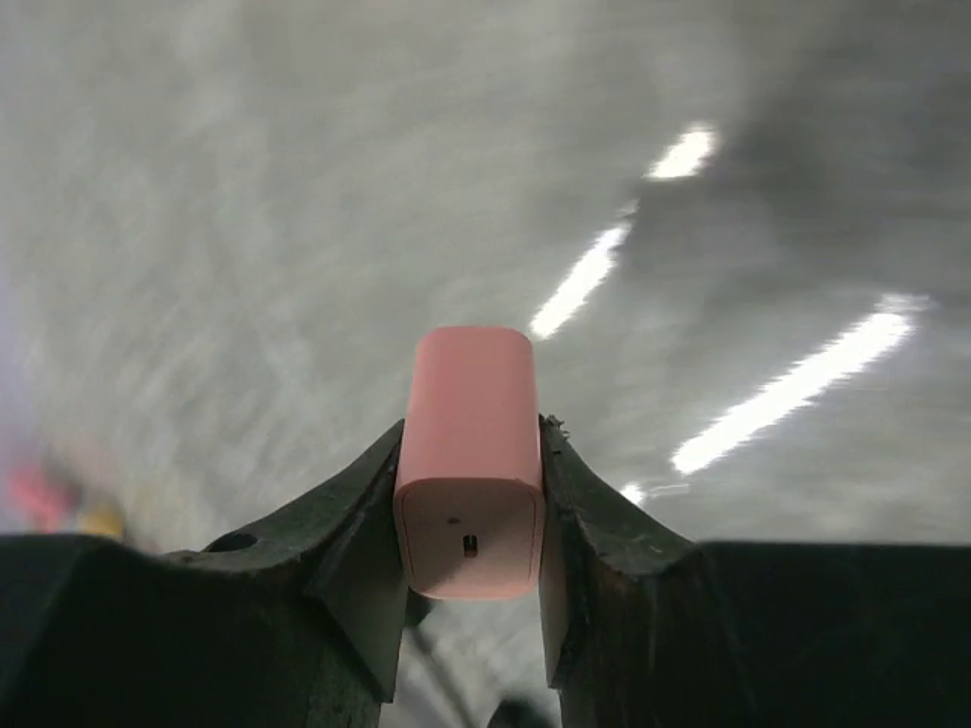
* **the pink socket observed depth (m):** 0.107
* **the pink socket aperture needed (m):** 0.027
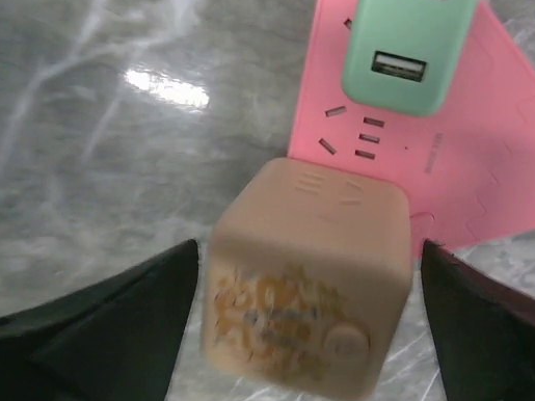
* **the round power button observed depth (m):** 0.114
* **the round power button aperture needed (m):** 0.013
